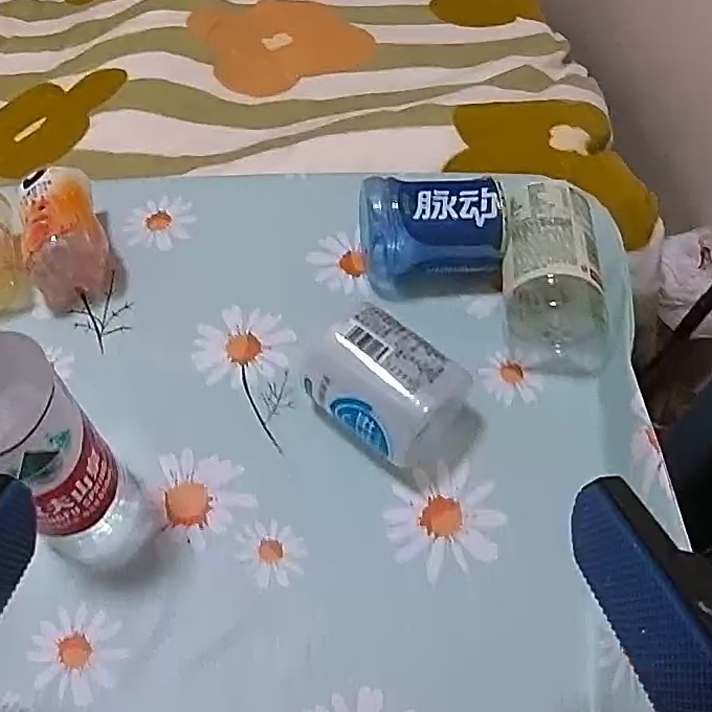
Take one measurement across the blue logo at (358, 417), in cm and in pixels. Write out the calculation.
True size ≈ 3.4 cm
Opposite edges: (336, 399), (389, 442)
Apparent size = √((389 − 336)² + (442 − 399)²) = 68 px
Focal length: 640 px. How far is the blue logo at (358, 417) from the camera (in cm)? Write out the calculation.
Distance from the camera = focal length × true size ÷ apparent size = 640 × 3.4 ÷ 68 = 32.0 cm
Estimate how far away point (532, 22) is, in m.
0.920
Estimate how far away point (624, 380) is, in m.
0.317
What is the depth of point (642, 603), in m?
0.081
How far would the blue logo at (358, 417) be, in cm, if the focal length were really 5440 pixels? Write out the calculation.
Distance from the camera = focal length × true size ÷ apparent size = 5440 × 3.4 ÷ 68 = 272.0 cm
